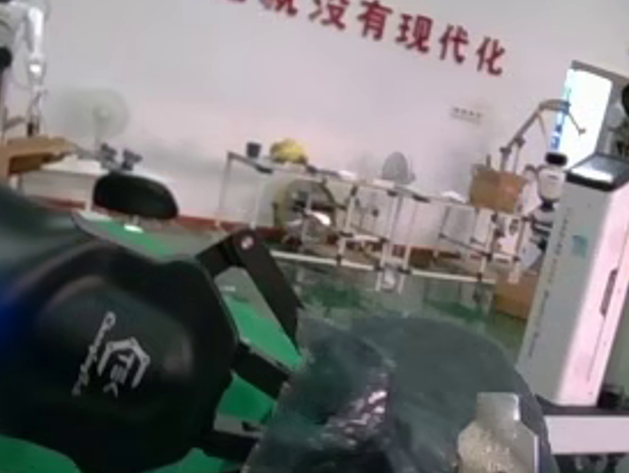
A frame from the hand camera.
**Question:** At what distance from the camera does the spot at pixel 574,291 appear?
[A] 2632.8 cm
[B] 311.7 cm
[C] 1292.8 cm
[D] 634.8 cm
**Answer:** B

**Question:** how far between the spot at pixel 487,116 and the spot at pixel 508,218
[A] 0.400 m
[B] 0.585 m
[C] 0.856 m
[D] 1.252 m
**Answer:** C

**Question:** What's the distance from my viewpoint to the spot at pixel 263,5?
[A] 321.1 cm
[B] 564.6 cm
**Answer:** B

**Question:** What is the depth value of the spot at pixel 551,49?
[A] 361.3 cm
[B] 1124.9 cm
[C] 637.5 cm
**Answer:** C

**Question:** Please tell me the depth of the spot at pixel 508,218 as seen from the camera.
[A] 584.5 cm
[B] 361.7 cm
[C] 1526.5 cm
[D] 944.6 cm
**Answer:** A

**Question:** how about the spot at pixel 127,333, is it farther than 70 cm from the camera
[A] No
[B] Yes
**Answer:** A

